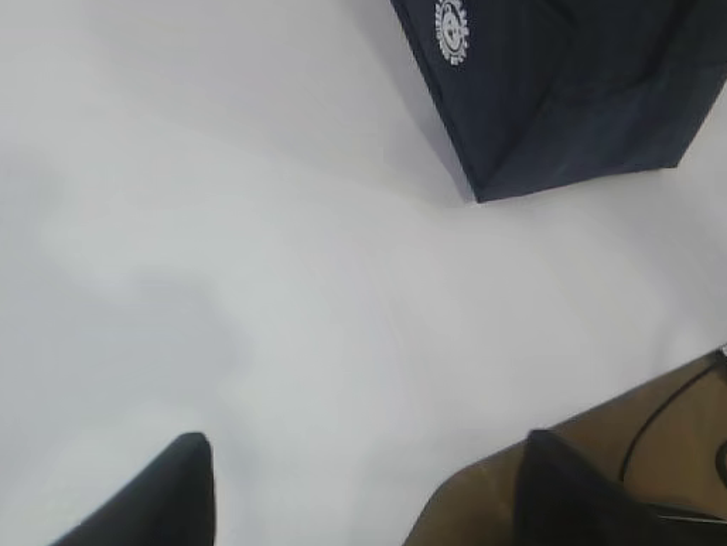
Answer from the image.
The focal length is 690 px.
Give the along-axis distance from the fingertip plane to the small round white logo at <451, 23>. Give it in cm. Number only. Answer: 27.3
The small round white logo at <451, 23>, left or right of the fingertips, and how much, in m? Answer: 0.045 to the right
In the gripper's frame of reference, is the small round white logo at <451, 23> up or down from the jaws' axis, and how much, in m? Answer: 0.075 up
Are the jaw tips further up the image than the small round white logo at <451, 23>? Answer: no
